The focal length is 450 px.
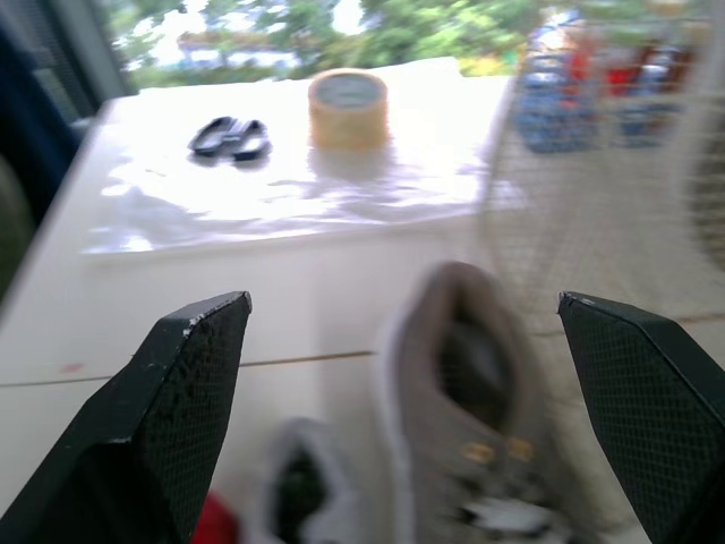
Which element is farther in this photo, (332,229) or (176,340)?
(332,229)

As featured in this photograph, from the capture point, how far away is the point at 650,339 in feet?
0.234

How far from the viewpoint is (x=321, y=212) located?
0.363 meters

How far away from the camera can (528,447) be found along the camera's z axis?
0.662 ft

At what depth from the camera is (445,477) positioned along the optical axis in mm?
182

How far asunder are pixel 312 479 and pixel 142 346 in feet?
0.530

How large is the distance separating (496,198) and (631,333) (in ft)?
0.994

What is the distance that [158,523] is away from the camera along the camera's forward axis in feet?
0.201

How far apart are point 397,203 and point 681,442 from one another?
12.49 inches

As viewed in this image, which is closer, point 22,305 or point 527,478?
point 527,478

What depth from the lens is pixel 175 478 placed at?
0.206 feet

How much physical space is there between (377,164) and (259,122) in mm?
129

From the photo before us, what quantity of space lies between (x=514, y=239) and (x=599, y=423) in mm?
261

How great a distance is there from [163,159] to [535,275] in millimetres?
336

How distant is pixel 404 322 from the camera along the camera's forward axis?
0.228 meters

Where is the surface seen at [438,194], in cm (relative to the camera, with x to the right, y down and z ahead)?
(6.1, -6.4, 37.5)

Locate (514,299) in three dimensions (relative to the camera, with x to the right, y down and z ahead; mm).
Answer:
(99, 19, 295)

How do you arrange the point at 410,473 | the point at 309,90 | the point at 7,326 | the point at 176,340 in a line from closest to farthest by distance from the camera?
1. the point at 176,340
2. the point at 410,473
3. the point at 7,326
4. the point at 309,90

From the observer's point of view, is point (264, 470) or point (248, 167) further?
point (248, 167)

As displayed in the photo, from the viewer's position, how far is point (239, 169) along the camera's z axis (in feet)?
1.304

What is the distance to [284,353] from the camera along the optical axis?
277 millimetres

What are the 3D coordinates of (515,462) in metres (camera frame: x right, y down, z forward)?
(0.065, 0.083, 0.193)

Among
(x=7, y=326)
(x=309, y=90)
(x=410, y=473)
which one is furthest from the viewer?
(x=309, y=90)
